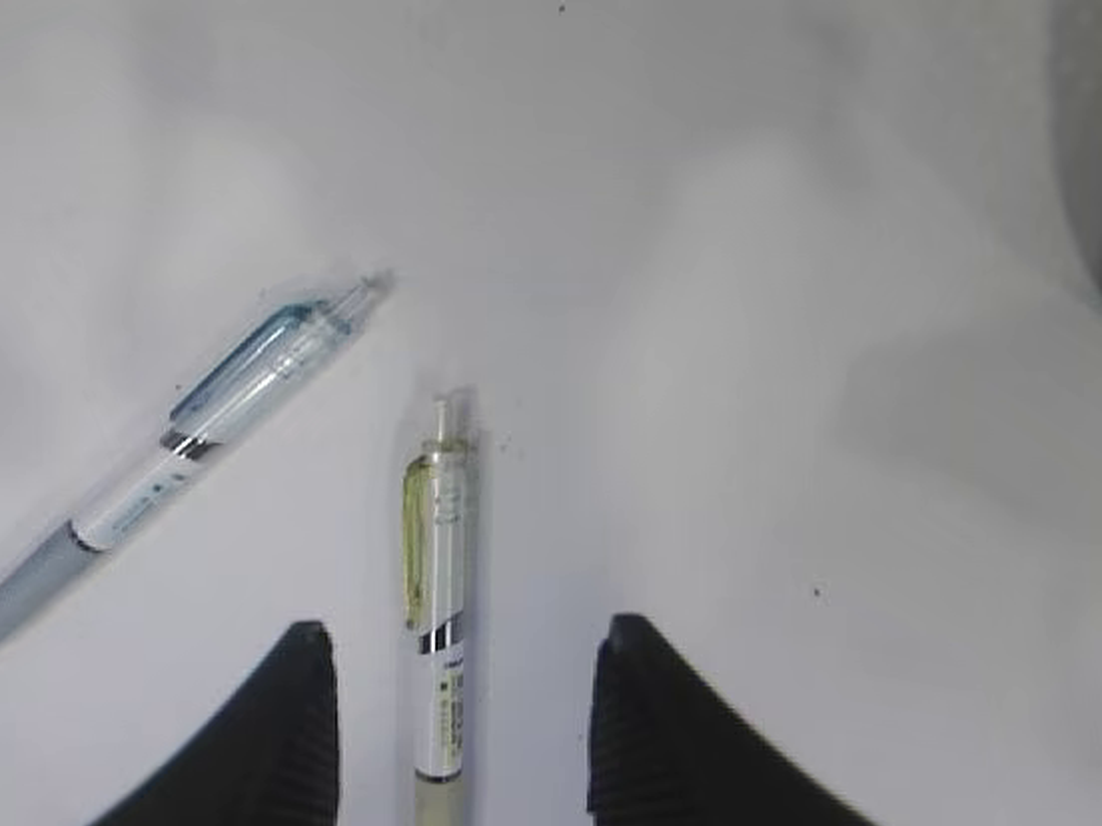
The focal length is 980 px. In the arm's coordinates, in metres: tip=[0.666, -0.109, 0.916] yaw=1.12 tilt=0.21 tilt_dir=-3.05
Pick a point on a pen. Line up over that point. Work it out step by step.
Pen: at (292, 344)
Going straight down, the gripper lands at: (502, 426)
Error right in the image ≈ -0.049 m
Error up in the image ≈ 0.021 m
Image right, in the arm's axes = (cos(yaw), sin(yaw)) = (cos(1.12), sin(1.12)) = (0.436, 0.900)
Image up, in the arm's axes = (-sin(yaw), cos(yaw)) = (-0.900, 0.436)
Move = error right × image right + error up × image up = -0.049 × (0.436, 0.900) + 0.021 × (-0.900, 0.436) = (-0.040, -0.035) m
New position = tip + move = (0.666, -0.109) + (-0.040, -0.035) = (0.626, -0.144) m
Length of the move = √((-0.040)² + (-0.035)²) = 0.053 m
Lined up before the move (within 0.02 m)? 0.053 ≥ 0.02, so no
